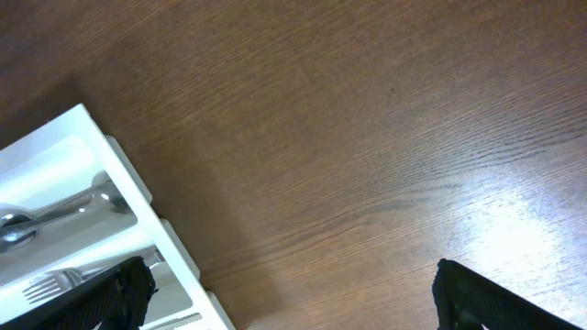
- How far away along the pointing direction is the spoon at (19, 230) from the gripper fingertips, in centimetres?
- 22.3 centimetres
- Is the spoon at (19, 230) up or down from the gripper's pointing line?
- down
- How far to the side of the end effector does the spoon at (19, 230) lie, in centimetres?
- 33.7 centimetres to the left
